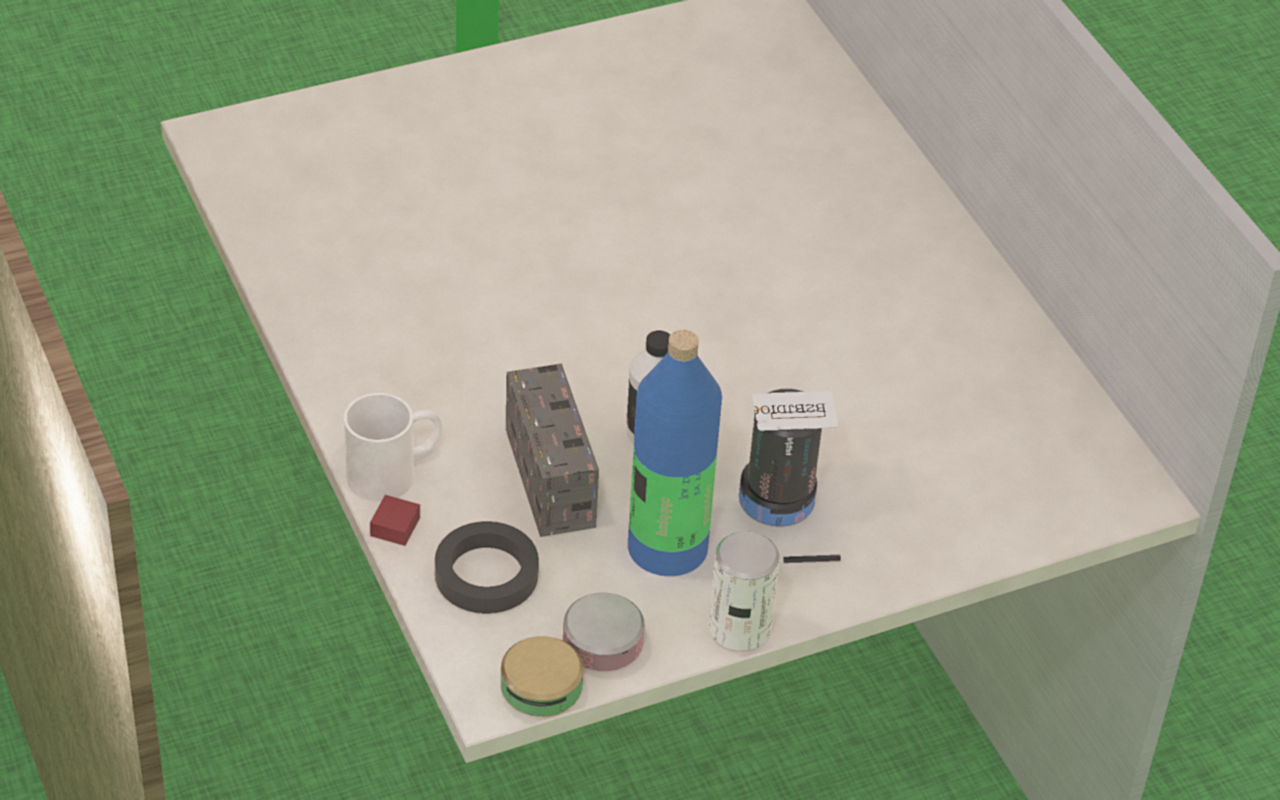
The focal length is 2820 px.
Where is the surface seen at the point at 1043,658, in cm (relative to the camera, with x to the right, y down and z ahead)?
(51.5, 33.0, 360.3)

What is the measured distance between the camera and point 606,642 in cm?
291.5

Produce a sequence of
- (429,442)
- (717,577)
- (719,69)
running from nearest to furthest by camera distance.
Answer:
1. (717,577)
2. (429,442)
3. (719,69)

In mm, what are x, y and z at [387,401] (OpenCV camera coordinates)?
(-275, 2, 3077)

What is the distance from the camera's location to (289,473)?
4.118 metres

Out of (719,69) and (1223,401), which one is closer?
(1223,401)

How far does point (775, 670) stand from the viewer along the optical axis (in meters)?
3.897

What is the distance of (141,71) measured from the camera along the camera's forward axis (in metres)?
4.757

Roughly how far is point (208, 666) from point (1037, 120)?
1.394 m

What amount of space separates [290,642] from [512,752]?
36.0 centimetres

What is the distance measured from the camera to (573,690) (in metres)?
2.876

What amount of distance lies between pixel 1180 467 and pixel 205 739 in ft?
4.563

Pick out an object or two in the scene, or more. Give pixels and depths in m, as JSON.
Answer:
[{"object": "can", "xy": [783, 461], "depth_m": 3.015}]

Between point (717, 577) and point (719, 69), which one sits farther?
point (719, 69)

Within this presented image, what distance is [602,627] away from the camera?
115.33 inches

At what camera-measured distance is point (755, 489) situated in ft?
10.061

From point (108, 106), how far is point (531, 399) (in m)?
1.848

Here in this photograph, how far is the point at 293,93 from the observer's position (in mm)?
3576
